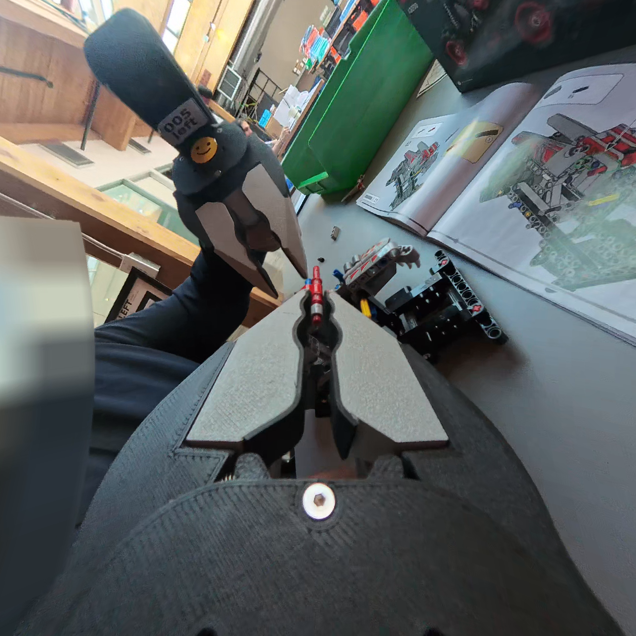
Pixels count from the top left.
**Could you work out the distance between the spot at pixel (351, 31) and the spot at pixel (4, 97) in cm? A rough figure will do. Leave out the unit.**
501

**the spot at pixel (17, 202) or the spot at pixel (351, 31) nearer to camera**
spot at pixel (17, 202)

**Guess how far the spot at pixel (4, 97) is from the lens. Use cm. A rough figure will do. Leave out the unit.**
295

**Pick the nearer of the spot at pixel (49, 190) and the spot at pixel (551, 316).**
spot at pixel (551, 316)

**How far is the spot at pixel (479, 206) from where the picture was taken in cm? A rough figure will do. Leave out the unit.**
19

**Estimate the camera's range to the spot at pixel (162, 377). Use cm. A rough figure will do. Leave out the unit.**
36

